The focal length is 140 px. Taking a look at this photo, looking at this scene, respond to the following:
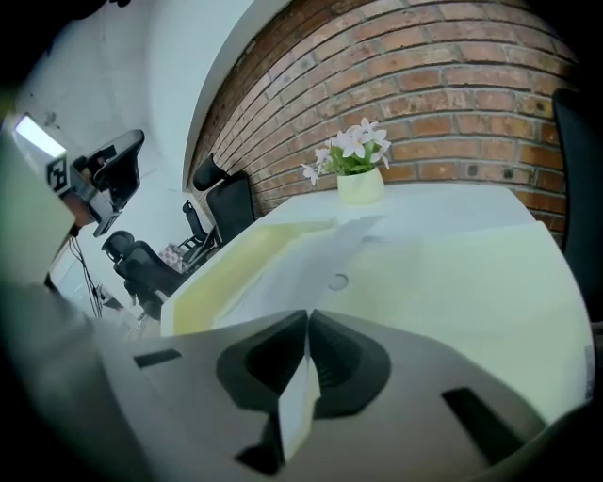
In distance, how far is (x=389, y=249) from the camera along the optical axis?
19.9 centimetres

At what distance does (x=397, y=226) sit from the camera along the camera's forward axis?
0.233m

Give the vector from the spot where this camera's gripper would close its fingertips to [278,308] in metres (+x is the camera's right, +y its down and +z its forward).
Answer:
(-0.031, 0.047, 0.086)

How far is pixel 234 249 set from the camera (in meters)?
0.304

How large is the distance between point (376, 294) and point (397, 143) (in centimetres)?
40.3

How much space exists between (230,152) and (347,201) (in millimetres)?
869

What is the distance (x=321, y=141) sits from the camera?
0.437m

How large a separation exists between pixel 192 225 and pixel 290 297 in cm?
261.7

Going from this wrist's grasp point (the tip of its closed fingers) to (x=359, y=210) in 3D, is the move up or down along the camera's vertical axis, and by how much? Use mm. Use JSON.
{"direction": "up", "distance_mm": 124}

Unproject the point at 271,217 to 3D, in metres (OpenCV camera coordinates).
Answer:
(-0.129, -0.085, 0.543)

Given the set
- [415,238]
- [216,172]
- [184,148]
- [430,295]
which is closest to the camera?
[430,295]

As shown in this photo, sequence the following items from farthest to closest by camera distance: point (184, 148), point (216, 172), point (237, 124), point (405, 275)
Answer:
point (184, 148)
point (216, 172)
point (237, 124)
point (405, 275)

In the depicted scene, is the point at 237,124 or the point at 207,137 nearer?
the point at 237,124

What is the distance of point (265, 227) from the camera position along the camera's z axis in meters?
0.317

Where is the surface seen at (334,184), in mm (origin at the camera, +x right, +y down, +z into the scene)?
(117, -212, 522)

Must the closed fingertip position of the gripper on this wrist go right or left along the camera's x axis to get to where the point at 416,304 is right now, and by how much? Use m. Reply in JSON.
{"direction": "right", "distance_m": 0.130}

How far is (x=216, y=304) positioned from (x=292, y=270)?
0.174 metres

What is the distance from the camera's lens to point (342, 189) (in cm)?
37.0

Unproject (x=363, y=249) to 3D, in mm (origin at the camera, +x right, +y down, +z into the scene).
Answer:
(96, 17, 223)

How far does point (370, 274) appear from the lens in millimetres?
180

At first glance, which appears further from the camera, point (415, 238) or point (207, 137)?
point (207, 137)

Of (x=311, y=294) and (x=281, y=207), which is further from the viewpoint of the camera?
(x=281, y=207)

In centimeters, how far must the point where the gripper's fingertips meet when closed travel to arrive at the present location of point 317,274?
11.8

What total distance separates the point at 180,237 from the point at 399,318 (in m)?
3.241

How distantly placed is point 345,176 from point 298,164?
11.72 inches

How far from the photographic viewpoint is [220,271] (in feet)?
0.895

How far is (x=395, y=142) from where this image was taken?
0.309m
